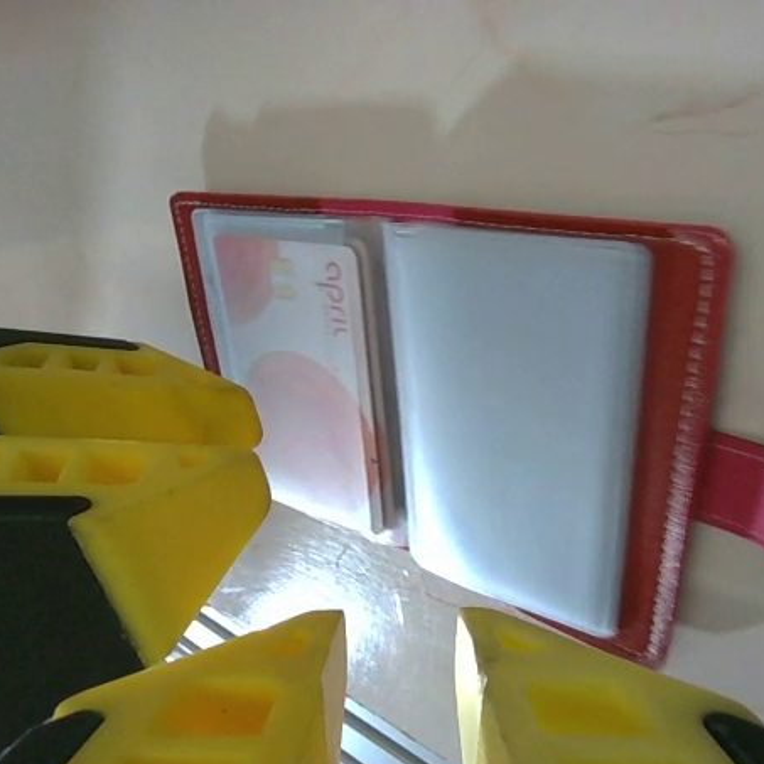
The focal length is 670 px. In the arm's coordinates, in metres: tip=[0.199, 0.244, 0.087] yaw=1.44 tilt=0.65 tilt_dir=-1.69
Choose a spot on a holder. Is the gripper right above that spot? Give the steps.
Holder: pixel (683, 388)
Going straight down, the gripper lands at: (590, 450)
Gap right in the picture ≈ 0.015 m
Gap up in the picture ≈ 0.018 m
Picture right, in the arm's axes = (cos(yaw), sin(yaw)) = (cos(1.44), sin(1.44)) = (0.130, 0.991)
Picture up, in the arm's axes = (-sin(yaw), cos(yaw)) = (-0.991, 0.130)
Move = gap right × picture right + gap up × picture up = 0.015 × (0.130, 0.991) + 0.018 × (-0.991, 0.130) = (-0.016, 0.017) m
New position = tip + move = (0.199, 0.244) + (-0.016, 0.017) = (0.183, 0.261) m
Length of the move = √((-0.016)² + 0.017²) = 0.023 m
Lined up (within 0.02 m)? 0.023 ≥ 0.02, so no
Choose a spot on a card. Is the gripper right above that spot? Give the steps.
Card: pixel (304, 356)
Going straight down, the gripper lands at: (590, 450)
Gap right in the picture ≈ -0.086 m
Gap up in the picture ≈ -0.001 m
Picture right, in the arm's axes = (cos(yaw), sin(yaw)) = (cos(1.44), sin(1.44)) = (0.130, 0.991)
Picture up, in the arm's axes = (-sin(yaw), cos(yaw)) = (-0.991, 0.130)
Move = gap right × picture right + gap up × picture up = -0.086 × (0.130, 0.991) + (-0.001) × (-0.991, 0.130) = (-0.010, -0.085) m
New position = tip + move = (0.199, 0.244) + (-0.010, -0.085) = (0.189, 0.159) m
Length of the move = √((-0.010)² + (-0.085)²) = 0.086 m
Lined up (within 0.02 m)? 0.086 ≥ 0.02, so no
